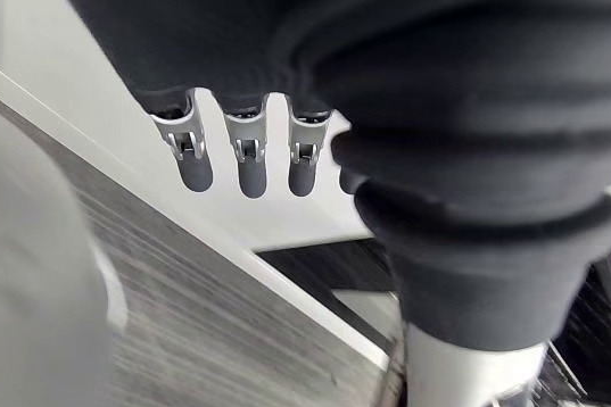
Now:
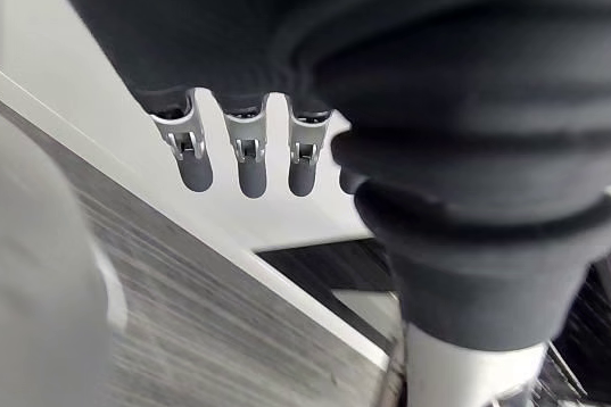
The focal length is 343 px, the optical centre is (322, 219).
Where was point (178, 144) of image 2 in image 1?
on the gripper
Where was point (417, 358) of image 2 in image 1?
on the gripper
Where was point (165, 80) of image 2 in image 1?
on the gripper
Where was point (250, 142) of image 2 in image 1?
on the gripper
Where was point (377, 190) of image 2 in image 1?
on the gripper
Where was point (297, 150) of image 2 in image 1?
on the gripper
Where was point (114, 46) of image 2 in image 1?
on the gripper
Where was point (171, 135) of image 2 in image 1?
on the gripper
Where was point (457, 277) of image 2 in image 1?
on the gripper
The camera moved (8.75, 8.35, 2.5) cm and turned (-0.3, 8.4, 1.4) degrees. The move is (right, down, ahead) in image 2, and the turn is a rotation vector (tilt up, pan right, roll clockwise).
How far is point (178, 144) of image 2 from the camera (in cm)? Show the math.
Match in image 1: it moves with the camera, so can't triangulate
Depth by eye ≈ 16.6 cm
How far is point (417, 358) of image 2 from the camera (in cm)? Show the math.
Match in image 1: it moves with the camera, so can't triangulate
Depth by eye ≈ 8.7 cm
